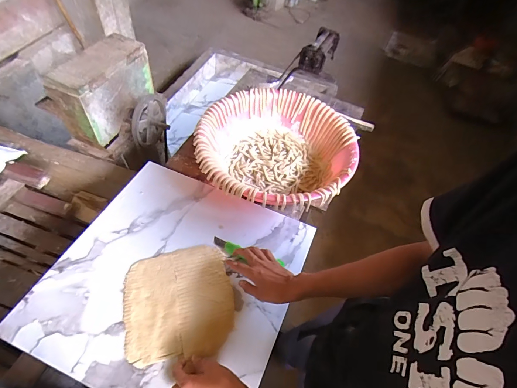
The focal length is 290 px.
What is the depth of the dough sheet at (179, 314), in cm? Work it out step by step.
Edges: (187, 247), (186, 359)
True size ≈ 23.4 cm
Size in pixels = √((187 - 186)² + (359 - 247)²) = 112 px
Distance from the camera = focal length · true size / size in pixels = 290 · 23.4 / 112 = 60.6 cm
